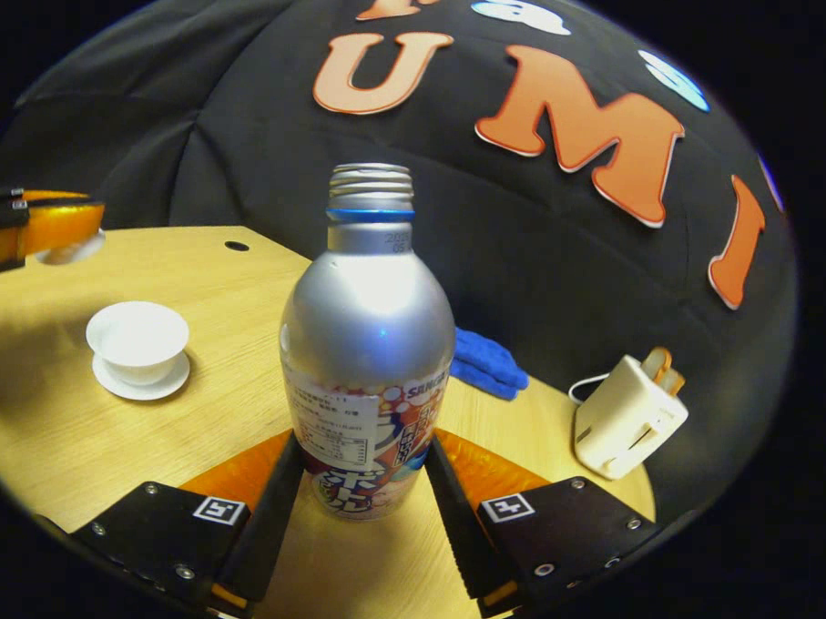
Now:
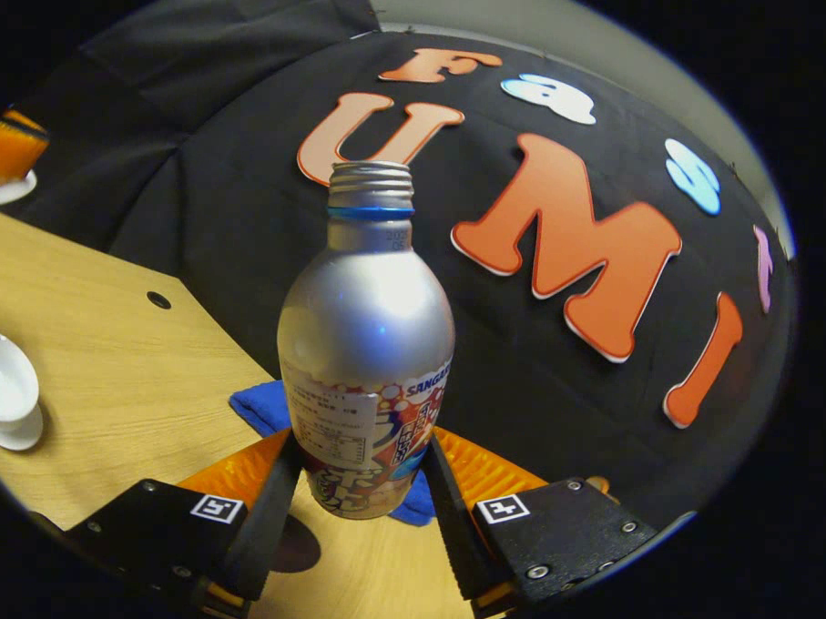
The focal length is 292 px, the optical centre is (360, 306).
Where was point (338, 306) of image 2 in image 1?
moved
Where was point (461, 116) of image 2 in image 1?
[449, 38]
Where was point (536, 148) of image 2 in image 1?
[527, 56]
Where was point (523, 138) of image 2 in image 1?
[511, 49]
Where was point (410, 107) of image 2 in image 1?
[399, 38]
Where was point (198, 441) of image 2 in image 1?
hidden
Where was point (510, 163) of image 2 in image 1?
[508, 69]
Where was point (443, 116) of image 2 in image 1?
[433, 41]
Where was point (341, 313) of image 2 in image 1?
moved
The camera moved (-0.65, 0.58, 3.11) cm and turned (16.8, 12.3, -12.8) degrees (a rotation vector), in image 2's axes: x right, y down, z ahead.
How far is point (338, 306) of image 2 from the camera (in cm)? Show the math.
In image 1: it moved, so can't triangulate
Depth ≈ 7.8 cm
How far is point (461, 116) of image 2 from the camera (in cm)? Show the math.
In image 1: (449, 38)
Lens distortion: too large to triangulate
Depth ≈ 42.9 cm
